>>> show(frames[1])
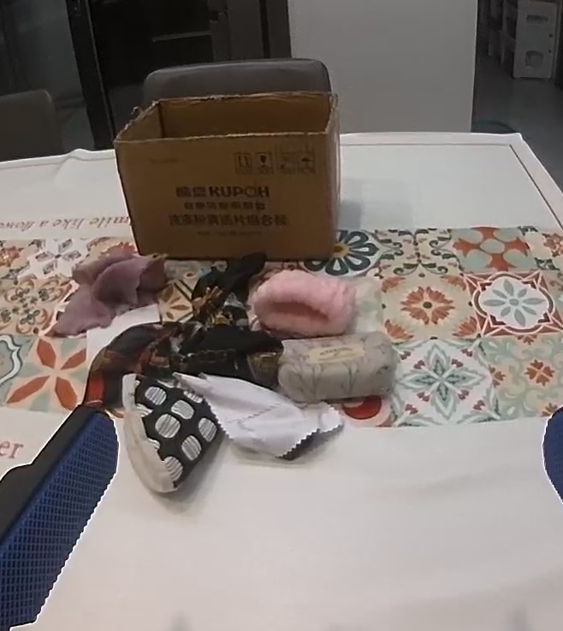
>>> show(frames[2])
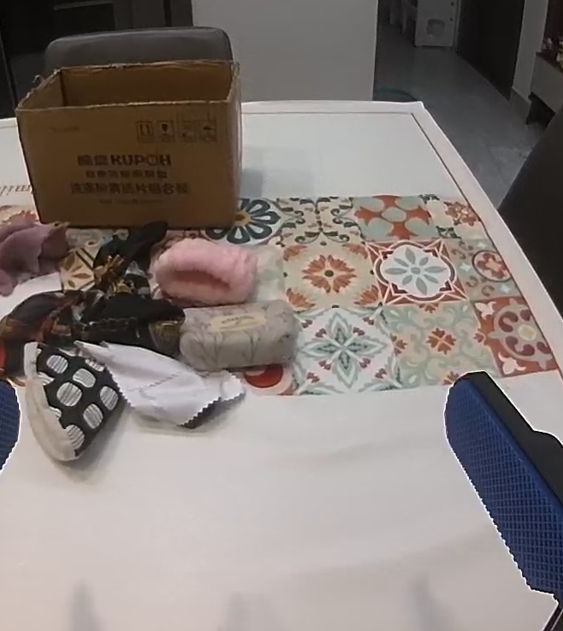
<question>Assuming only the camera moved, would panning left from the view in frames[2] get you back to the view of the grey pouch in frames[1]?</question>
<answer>Yes.</answer>
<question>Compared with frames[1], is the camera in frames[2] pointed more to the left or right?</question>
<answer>Right.</answer>
